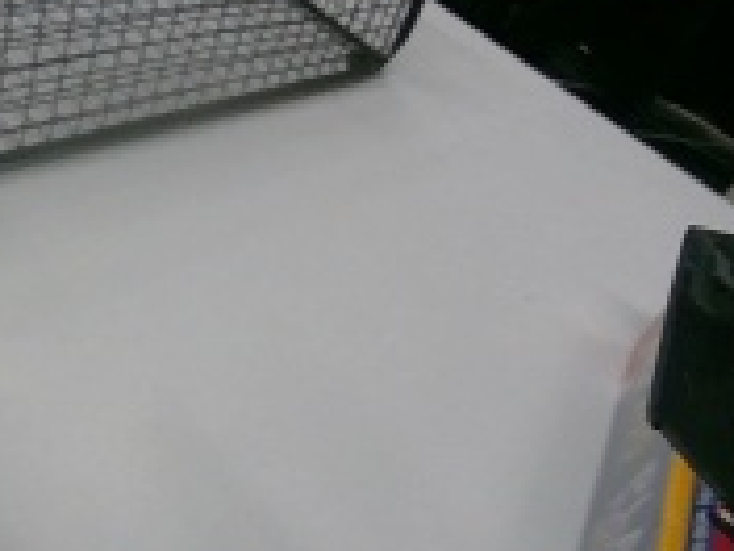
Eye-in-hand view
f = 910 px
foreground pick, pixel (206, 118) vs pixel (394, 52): pixel (206, 118)
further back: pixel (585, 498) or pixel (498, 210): pixel (498, 210)
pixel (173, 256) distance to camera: 0.33 meters
